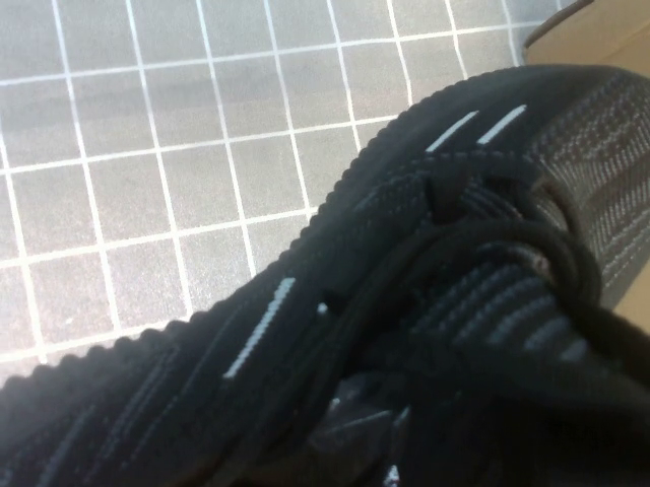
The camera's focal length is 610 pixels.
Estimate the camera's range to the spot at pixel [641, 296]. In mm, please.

340 millimetres

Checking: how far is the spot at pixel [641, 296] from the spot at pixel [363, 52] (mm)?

216 millimetres

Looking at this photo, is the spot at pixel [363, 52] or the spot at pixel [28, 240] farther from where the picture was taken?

The spot at pixel [363, 52]

